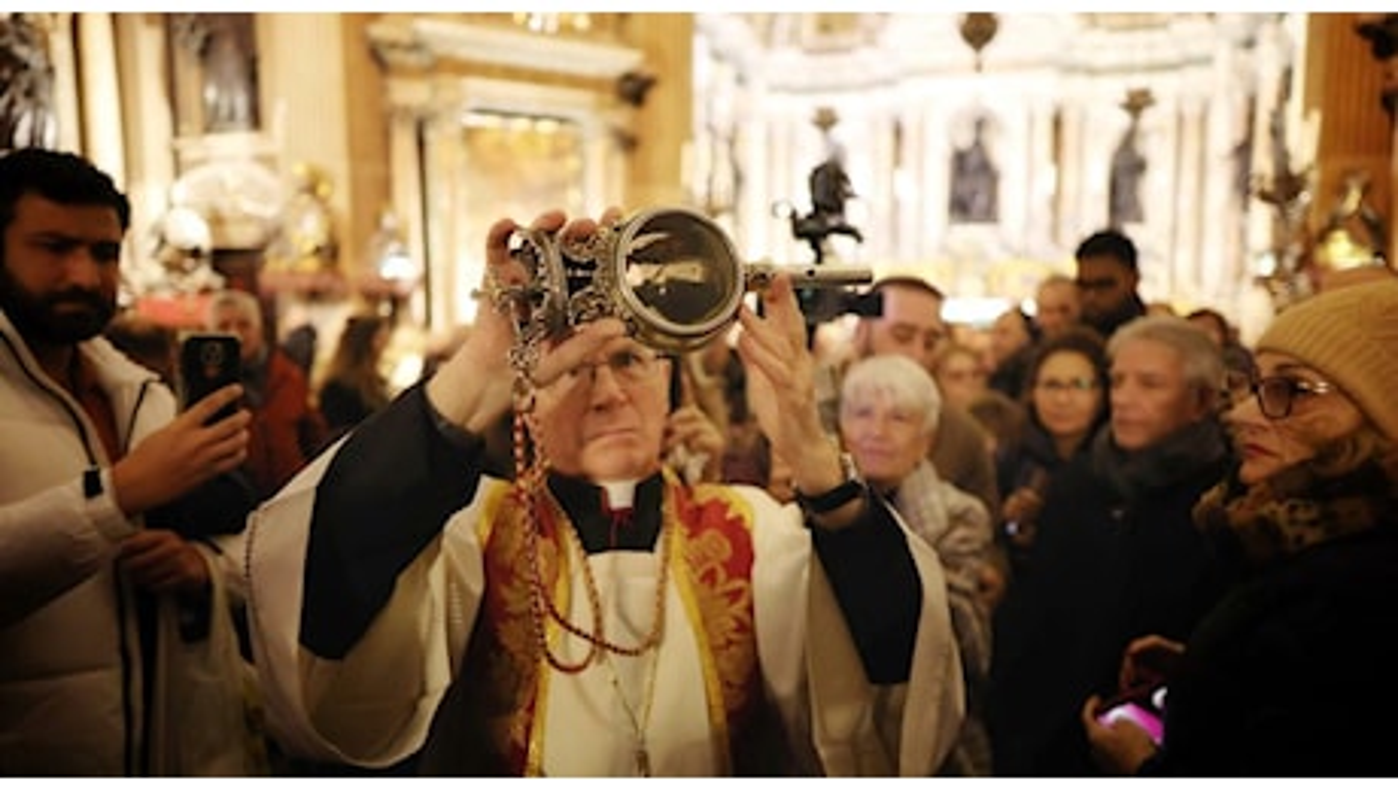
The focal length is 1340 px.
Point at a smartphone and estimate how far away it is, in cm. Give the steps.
Location: (208, 369)
Endpoints: (211, 420), (214, 335)
Size in pixels = √((214 - 211)² + (420 - 335)²) = 85 px
Real size ≈ 11.9 cm
Depth = focal length × real size / size in pixels = 1340 × 11.9 / 85 = 187.6 cm
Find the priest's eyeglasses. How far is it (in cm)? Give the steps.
Location: (621, 366)
Endpoints: (569, 375), (661, 357)
Size in pixels = √((661 - 569)² + (375 - 357)²) = 94 px
Real size ≈ 12.6 cm
Depth = focal length × real size / size in pixels = 1340 × 12.6 / 94 = 179.6 cm
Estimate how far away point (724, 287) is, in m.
1.657
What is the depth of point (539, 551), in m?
1.868
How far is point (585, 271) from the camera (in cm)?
163.4
